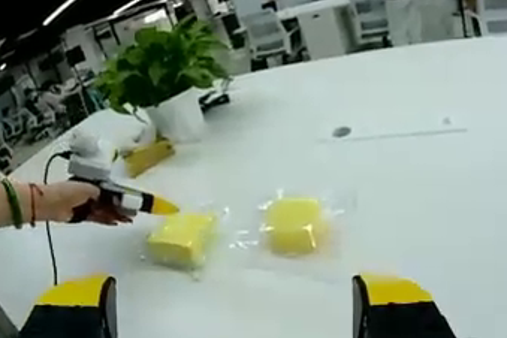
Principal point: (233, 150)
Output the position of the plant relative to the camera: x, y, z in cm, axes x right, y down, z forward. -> (-17.0, -19.6, 77.2)
